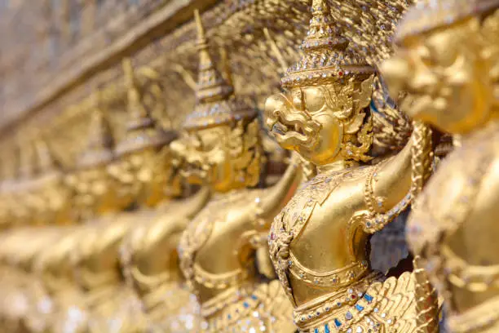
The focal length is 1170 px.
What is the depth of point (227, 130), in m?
3.44
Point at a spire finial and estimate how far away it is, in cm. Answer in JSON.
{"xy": [139, 119], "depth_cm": 403.8}
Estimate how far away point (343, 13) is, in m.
3.21
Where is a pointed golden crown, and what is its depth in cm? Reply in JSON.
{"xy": [214, 92], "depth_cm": 346.8}
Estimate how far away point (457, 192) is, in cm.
253.8
